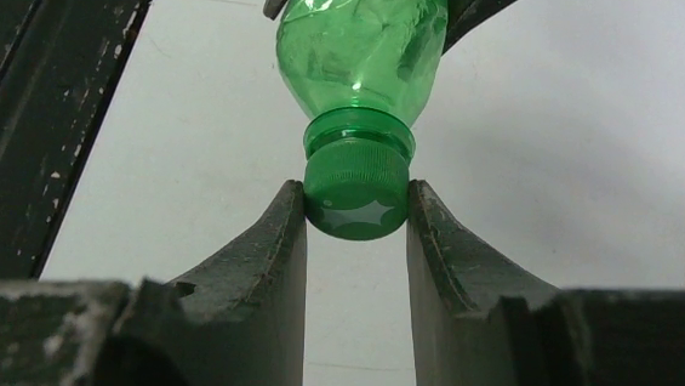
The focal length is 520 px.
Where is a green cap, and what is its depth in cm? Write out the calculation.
Location: (358, 169)
Edge pixels: (304, 188), (406, 188)
Span in pixels = 406 - 304 = 102 px
True span ≈ 2.6 cm
Depth = focal length × true span / span in pixels = 520 × 2.6 / 102 = 13.3 cm
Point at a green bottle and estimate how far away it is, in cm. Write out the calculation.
Location: (361, 30)
Edge pixels: (278, 37), (435, 71)
Span in pixels = √((435 - 278)² + (71 - 37)²) = 161 px
True span ≈ 5.3 cm
Depth = focal length × true span / span in pixels = 520 × 5.3 / 161 = 17.1 cm
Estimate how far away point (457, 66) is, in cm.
53.2
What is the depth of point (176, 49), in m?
0.39
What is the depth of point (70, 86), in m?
0.35
